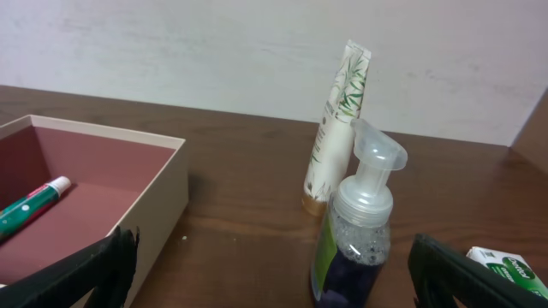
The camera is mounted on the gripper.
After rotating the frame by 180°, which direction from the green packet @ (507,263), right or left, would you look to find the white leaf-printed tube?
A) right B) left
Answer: A) right
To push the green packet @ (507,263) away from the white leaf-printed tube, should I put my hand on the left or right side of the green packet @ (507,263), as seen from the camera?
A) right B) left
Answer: B) left
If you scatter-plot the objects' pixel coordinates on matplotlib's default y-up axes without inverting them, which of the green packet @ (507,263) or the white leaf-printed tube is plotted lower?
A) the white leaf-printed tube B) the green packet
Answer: A) the white leaf-printed tube
